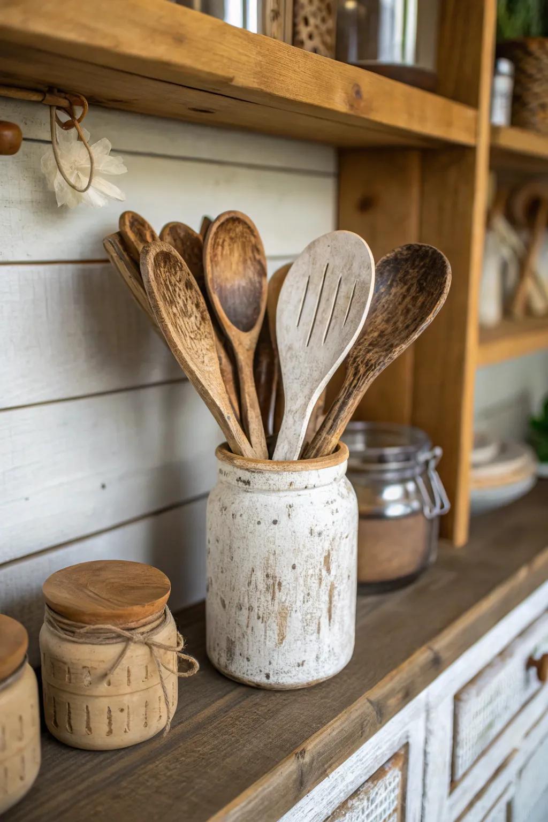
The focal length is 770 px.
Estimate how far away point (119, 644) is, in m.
0.62
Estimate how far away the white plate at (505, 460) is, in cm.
130.4
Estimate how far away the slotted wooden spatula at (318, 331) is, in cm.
72.9
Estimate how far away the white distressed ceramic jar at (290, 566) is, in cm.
71.0
